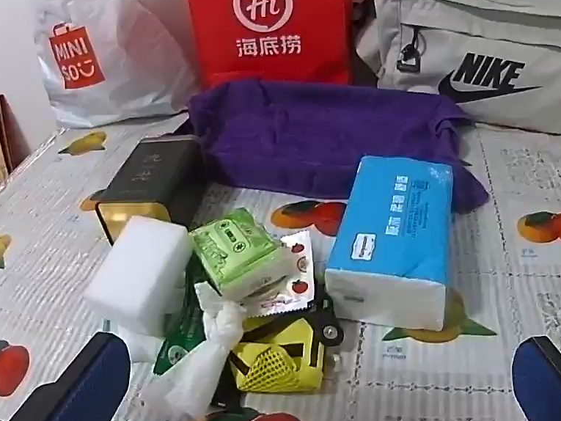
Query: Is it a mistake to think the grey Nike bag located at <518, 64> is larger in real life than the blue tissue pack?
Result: no
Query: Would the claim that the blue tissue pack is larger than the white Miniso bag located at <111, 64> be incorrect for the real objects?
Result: yes
